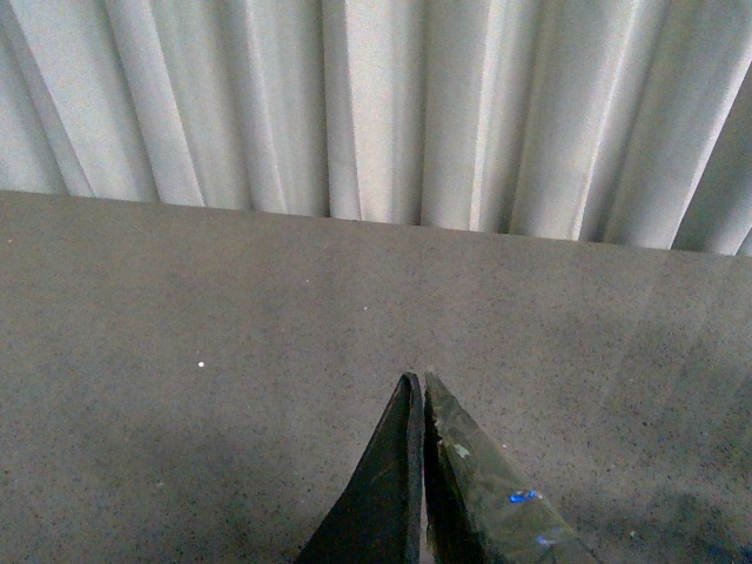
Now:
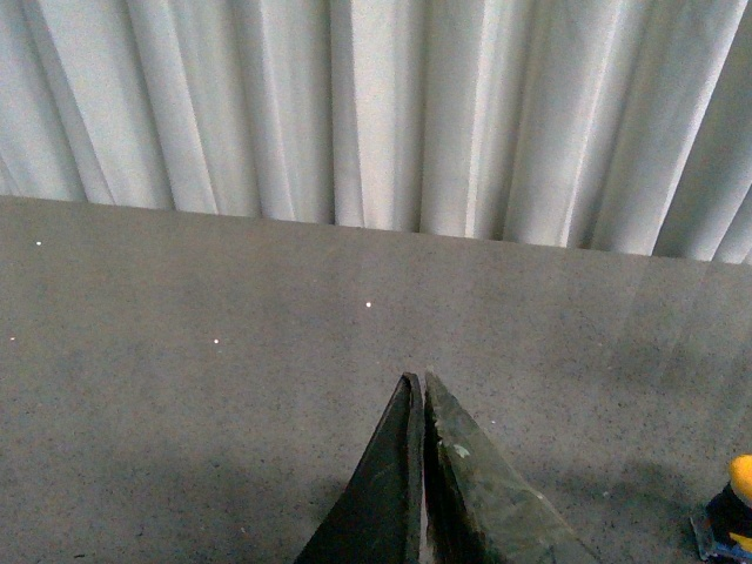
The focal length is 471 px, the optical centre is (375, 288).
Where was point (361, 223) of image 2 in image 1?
[358, 216]
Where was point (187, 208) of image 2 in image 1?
[172, 201]
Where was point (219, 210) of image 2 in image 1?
[205, 203]
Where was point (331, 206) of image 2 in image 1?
[326, 198]
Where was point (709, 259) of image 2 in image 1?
[733, 252]
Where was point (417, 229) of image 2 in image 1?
[418, 222]
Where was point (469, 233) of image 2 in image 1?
[474, 226]
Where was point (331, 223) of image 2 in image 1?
[326, 216]
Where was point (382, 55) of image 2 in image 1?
[379, 34]
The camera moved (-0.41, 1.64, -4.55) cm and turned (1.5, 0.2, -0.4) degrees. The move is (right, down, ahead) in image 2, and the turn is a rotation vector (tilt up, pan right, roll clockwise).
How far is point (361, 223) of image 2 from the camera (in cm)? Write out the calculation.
Match in image 1: (358, 216)
Lens distortion: small
Corrected for the turn = (358, 216) rotated by (-1.5, -0.2, 0.4) degrees = (357, 228)
Disparity in y = 228 − 223 = 5 px, too small to triangulate
Estimated depth ≈ 72.3 cm
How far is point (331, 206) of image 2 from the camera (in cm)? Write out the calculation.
Match in image 1: (326, 198)
Lens distortion: small
Corrected for the turn = (326, 198) rotated by (-1.5, -0.2, 0.4) degrees = (325, 210)
Disparity in x = 325 − 331 = -6 px, too small to triangulate
Estimated depth ≈ 73.8 cm
